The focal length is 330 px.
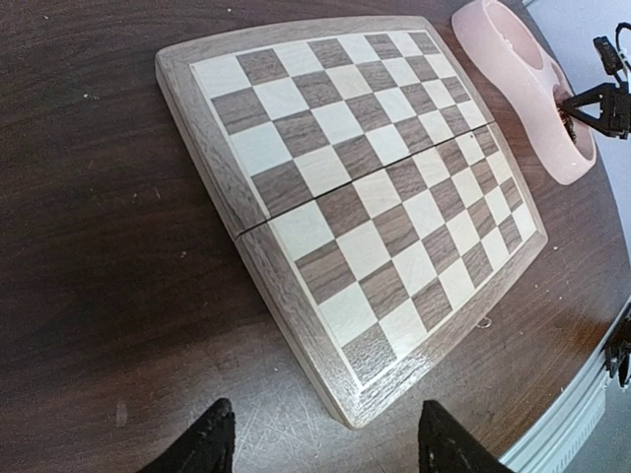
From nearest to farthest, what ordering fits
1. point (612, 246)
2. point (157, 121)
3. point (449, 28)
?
point (157, 121), point (449, 28), point (612, 246)

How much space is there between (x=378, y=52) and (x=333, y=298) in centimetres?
21.3

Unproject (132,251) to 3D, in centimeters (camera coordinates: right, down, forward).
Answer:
(-11.7, 0.3, 17.9)

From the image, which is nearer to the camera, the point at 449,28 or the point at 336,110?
the point at 336,110

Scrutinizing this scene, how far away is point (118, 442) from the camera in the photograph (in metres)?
0.152

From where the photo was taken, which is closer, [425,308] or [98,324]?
[98,324]

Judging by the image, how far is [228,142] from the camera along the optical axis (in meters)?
0.189

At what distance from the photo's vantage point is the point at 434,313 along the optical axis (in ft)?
0.744

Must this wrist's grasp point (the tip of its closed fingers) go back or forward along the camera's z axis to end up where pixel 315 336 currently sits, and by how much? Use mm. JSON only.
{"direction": "forward", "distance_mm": 96}

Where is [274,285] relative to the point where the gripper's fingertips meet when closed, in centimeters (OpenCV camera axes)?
(-2.9, -3.1, 9.2)

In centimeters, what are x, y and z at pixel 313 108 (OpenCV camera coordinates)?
(-0.8, -9.6, 21.7)

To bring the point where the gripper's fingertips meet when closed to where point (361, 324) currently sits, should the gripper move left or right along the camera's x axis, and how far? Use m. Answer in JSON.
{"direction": "right", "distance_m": 0.022}

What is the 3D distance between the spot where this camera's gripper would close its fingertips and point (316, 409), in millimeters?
127

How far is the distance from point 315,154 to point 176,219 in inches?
3.87

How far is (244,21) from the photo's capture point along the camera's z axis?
238 mm

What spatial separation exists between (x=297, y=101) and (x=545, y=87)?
356 millimetres

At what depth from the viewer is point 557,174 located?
1.248ft

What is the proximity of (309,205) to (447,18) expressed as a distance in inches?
14.85

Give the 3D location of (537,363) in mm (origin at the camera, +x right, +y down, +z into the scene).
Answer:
(241, 132, 307)

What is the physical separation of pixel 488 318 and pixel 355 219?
17.4cm

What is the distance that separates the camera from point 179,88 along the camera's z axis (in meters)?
0.182

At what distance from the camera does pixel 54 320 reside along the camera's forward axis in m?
0.152

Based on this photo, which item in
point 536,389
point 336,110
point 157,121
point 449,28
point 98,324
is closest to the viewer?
point 98,324

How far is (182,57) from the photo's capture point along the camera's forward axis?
186mm

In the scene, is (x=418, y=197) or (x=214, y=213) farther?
(x=418, y=197)

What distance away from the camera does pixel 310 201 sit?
0.203 meters

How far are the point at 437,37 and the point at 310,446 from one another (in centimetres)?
40.0
